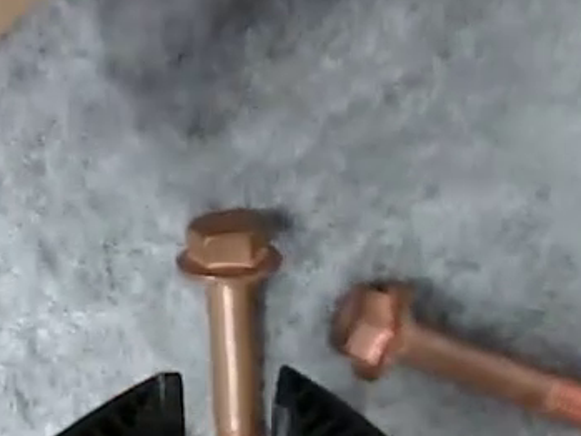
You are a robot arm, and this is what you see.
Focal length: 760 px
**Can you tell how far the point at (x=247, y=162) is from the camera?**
0.147 meters

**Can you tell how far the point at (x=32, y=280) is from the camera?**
0.148 meters

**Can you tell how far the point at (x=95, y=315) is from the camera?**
0.151 meters

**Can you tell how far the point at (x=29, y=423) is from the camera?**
0.156 meters

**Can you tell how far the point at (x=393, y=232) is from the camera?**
0.153 meters

